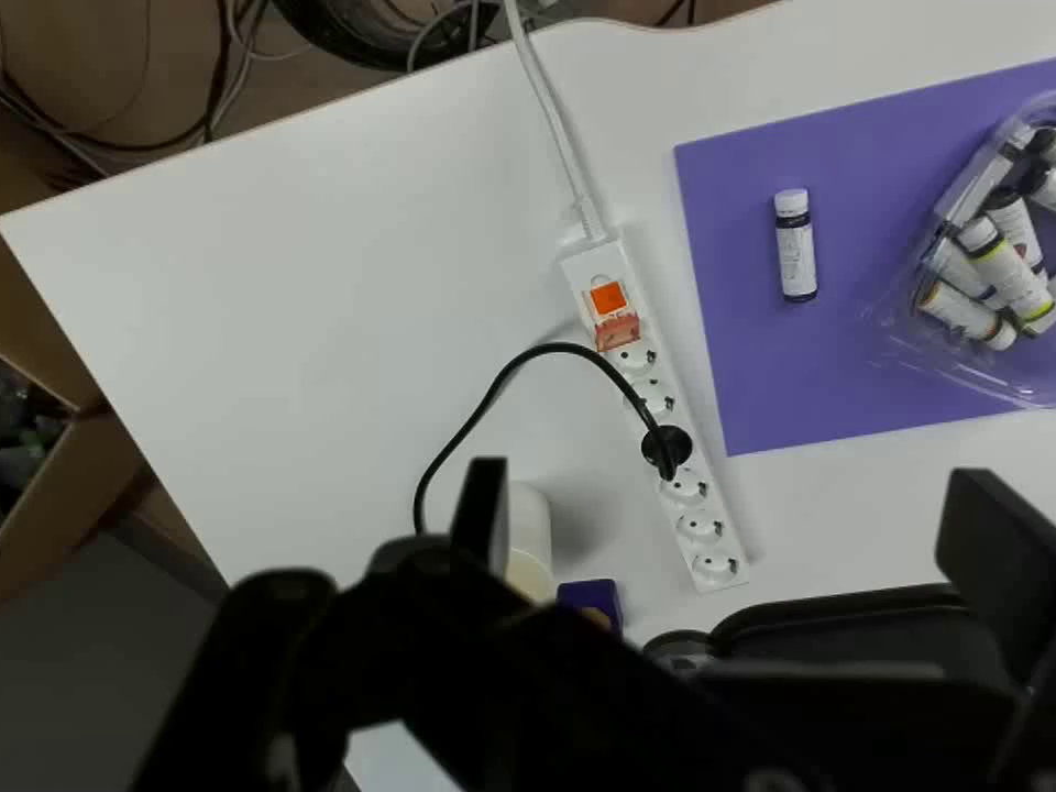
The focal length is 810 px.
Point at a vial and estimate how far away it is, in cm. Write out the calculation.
Location: (790, 201)
Edges: (789, 189), (801, 302)
Size in pixels = sqrt((801 - 789)**2 + (302 - 189)**2) = 114 px
Real size ~ 8.0 cm
Distance from the camera = focal length * real size / size in pixels = 810 * 8.0 / 114 = 56.8 cm
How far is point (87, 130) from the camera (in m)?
1.427
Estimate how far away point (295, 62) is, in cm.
134.6
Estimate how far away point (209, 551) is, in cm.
76.2
